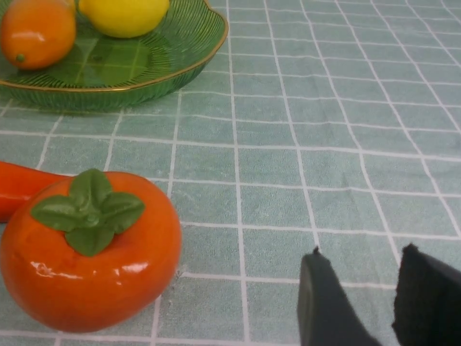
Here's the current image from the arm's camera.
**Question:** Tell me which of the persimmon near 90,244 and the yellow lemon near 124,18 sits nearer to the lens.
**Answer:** the persimmon

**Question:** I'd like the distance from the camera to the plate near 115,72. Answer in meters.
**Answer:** 0.415 m

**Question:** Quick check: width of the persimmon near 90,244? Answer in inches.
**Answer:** 3.4 in

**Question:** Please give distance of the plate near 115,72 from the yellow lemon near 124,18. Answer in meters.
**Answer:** 0.062 m

